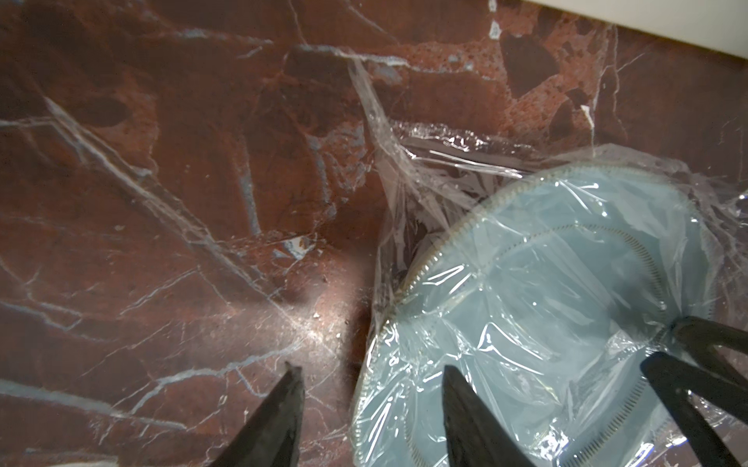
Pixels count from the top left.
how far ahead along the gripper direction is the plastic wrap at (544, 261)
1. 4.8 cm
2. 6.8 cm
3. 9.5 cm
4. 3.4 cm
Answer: 1
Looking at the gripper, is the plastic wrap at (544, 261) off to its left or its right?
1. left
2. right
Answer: 2
